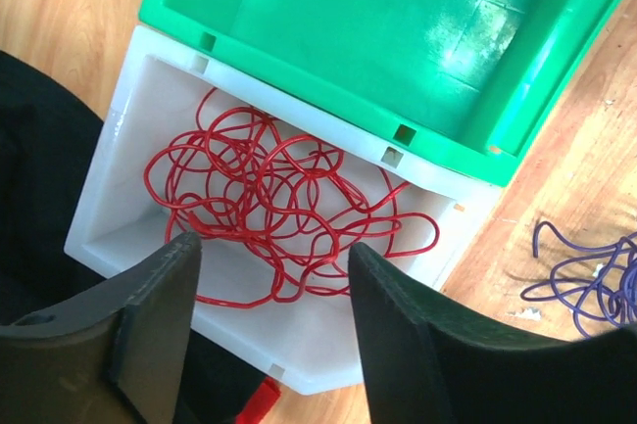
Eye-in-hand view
The horizontal direction the white bin located at (x=292, y=338) must move in the image to reach the green plastic bin located at (x=430, y=46) is right.
Along the image's vertical axis, the white bin located at (x=292, y=338) is displaced from the green plastic bin located at (x=430, y=46) in this direction: down.
